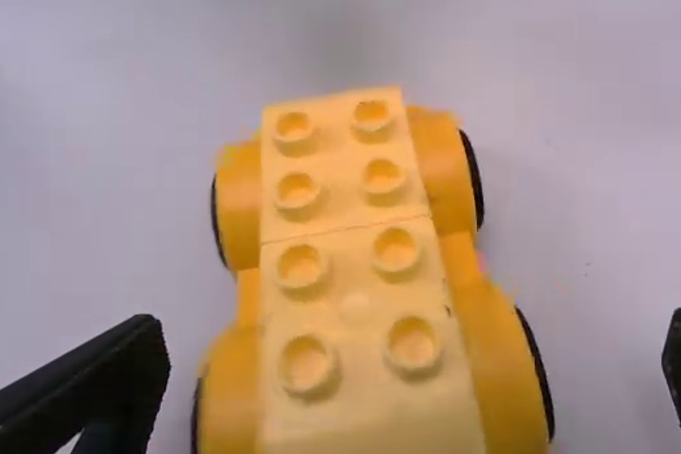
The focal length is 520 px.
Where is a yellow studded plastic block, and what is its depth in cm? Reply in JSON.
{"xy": [365, 377], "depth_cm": 7.9}
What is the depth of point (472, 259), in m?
0.108
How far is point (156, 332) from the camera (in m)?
0.093
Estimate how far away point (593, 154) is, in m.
0.154
